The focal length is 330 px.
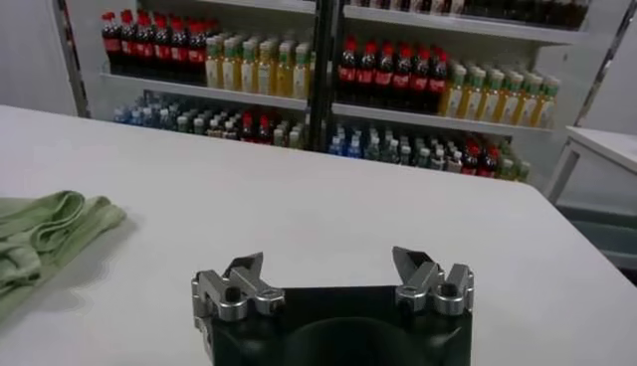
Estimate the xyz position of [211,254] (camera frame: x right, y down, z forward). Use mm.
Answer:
(-131, 80, 389)

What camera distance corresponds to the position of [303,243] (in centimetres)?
42.6

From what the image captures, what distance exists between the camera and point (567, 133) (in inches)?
44.83

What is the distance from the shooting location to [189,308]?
32.0 centimetres

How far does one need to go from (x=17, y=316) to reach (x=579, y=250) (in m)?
0.67

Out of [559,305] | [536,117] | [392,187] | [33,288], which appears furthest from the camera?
[536,117]

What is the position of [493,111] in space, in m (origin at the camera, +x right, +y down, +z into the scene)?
(0.678, -0.297, 1.302)

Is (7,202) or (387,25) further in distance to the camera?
(387,25)

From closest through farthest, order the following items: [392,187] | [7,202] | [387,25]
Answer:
[7,202] → [392,187] → [387,25]

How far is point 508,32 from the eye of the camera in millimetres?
1162

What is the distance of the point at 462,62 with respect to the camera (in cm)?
145.1

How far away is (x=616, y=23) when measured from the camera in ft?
3.49

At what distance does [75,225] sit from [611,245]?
8.833ft

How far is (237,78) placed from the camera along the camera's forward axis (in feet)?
4.42

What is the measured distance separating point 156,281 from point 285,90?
1123mm

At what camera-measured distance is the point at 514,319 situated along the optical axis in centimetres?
35.2

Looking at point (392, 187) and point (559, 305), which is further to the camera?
point (392, 187)

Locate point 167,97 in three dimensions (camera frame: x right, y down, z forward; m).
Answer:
(-0.756, -0.434, 1.605)

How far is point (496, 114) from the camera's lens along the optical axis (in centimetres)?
130.7

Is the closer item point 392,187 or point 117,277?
point 117,277

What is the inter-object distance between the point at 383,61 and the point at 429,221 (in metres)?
0.95

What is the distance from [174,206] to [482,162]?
50.52 inches

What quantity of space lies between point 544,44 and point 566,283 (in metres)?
1.44
